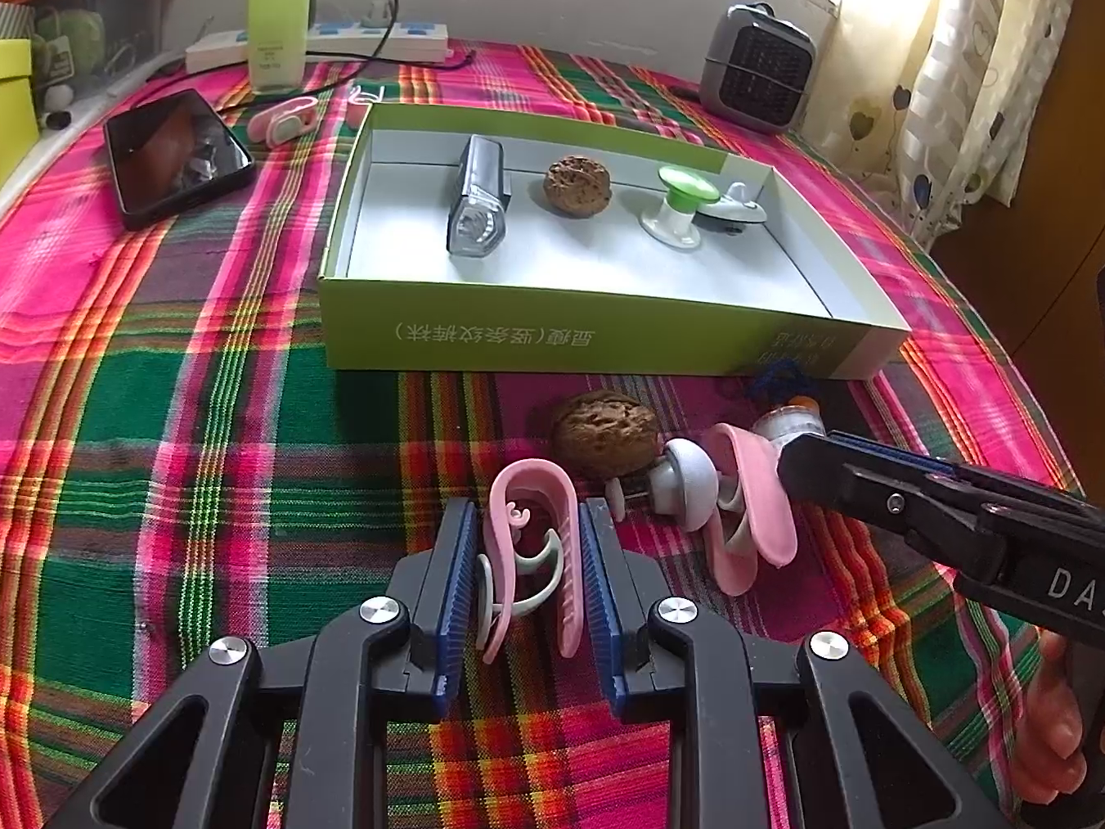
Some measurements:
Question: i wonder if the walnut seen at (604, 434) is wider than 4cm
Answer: no

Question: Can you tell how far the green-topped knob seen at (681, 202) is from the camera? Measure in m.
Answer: 0.227m

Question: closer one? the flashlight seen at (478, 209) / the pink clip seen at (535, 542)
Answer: the pink clip

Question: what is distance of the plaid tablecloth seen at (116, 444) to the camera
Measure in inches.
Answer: 4.6in

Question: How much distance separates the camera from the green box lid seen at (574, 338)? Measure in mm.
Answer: 153mm

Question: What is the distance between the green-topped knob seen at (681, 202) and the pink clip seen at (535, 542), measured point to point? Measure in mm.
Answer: 183mm

